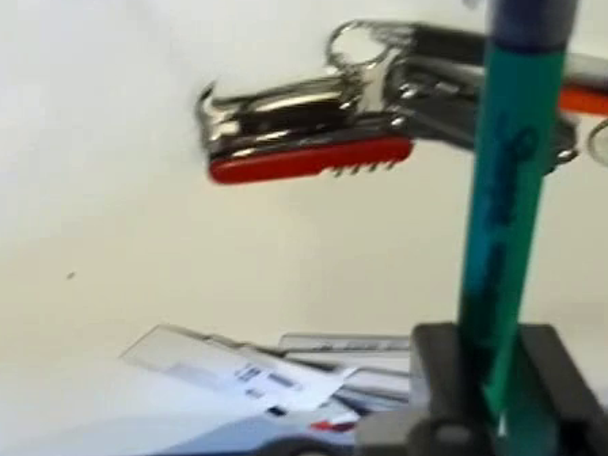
Is the gap between the camera and the pen @ x=510, y=177 smaller than 3in? Return a boolean.
Answer: False
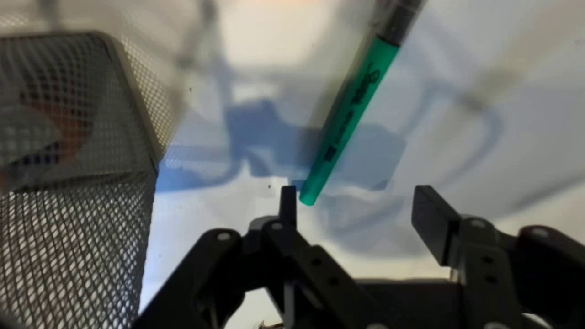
Is the gap between the camera and the spot at pixel x=556, y=192 smaller than 4in? Return a boolean.
Answer: False
